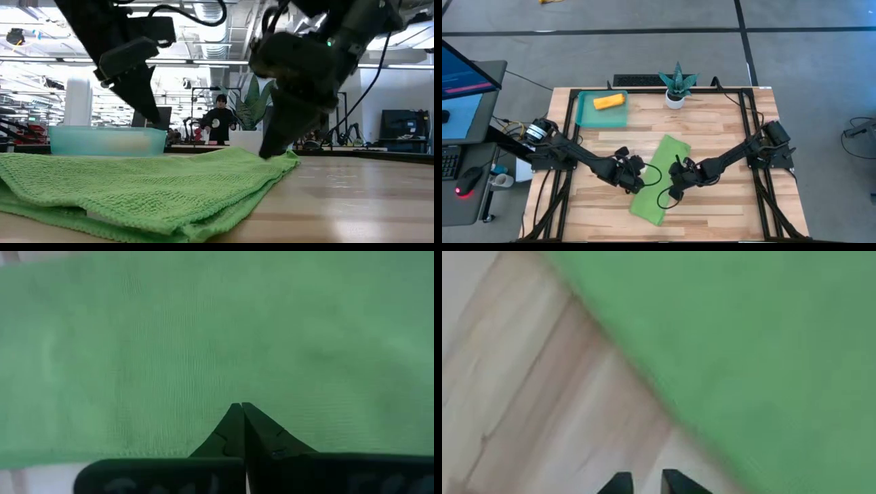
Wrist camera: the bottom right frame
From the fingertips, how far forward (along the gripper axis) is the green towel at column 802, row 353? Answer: I'd say 87 millimetres.
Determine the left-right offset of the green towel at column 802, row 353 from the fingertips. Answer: About 80 millimetres to the right, I think.
